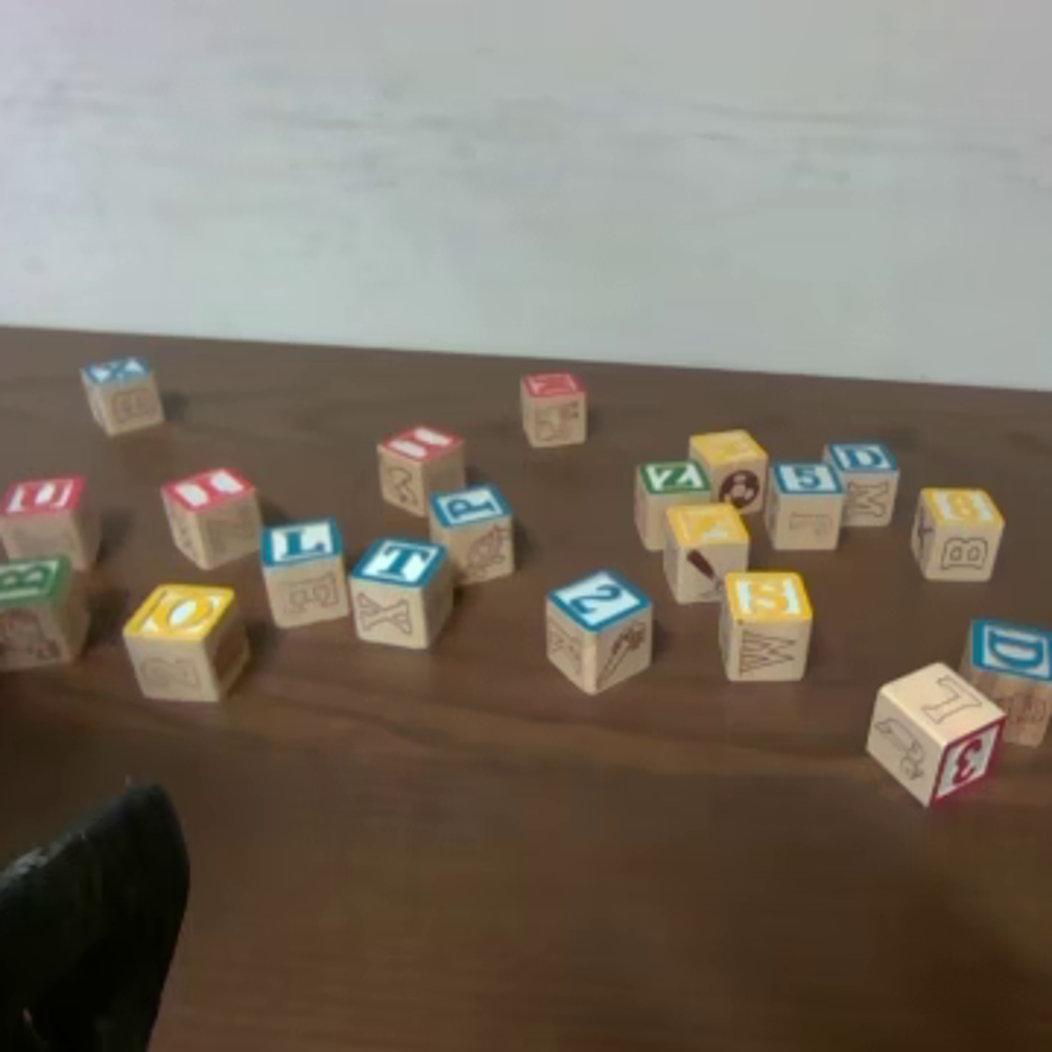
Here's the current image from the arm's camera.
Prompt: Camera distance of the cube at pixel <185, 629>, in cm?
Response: Approximately 32.7 cm.

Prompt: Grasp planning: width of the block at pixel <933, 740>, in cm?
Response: Best guess: 4.5 cm.

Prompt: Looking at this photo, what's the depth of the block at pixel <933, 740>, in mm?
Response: Its depth is about 293 mm.

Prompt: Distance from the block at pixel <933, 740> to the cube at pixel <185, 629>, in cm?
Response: That's roughly 25.3 cm.

